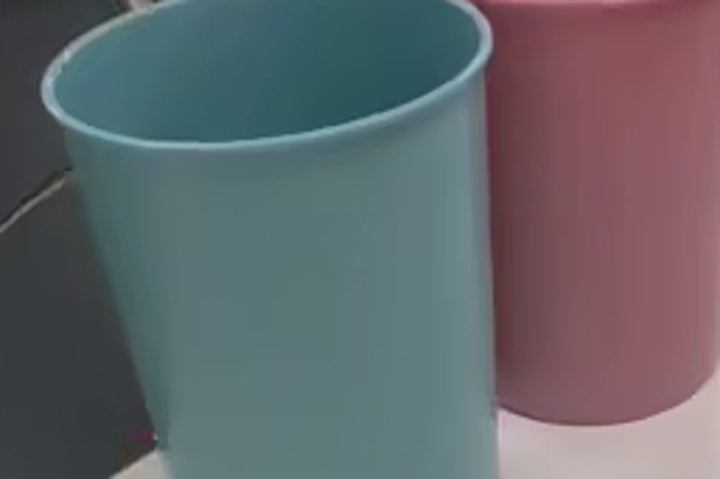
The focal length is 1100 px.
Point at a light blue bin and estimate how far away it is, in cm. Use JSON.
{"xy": [292, 239], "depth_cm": 35.8}
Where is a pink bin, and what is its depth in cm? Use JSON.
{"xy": [620, 77], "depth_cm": 44.3}
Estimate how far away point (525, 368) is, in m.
0.542
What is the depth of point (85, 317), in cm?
216.8
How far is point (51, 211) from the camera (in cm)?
255.2
